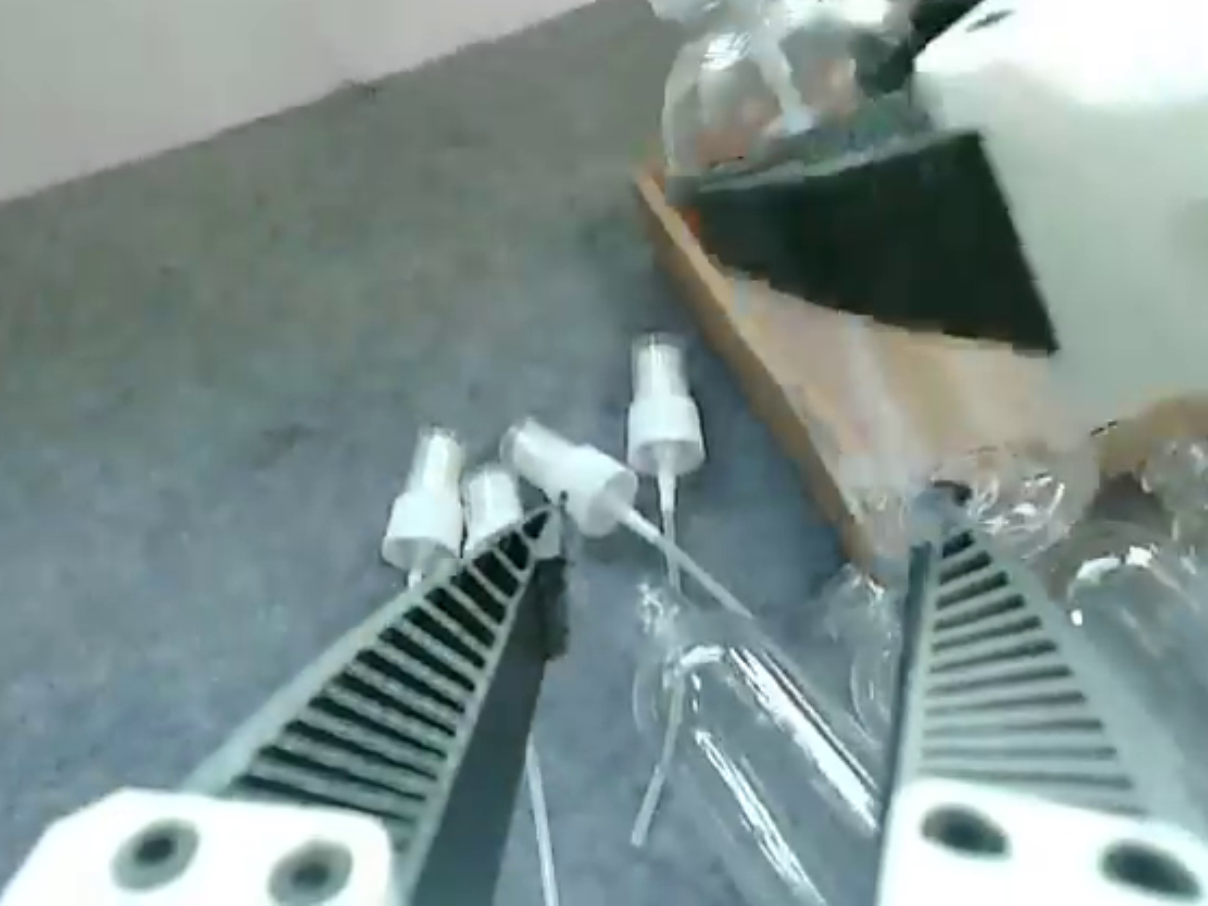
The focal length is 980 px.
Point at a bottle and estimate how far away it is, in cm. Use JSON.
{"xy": [776, 765], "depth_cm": 24.3}
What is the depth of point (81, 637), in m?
0.309
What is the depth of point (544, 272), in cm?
36.5
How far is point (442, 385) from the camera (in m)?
0.341
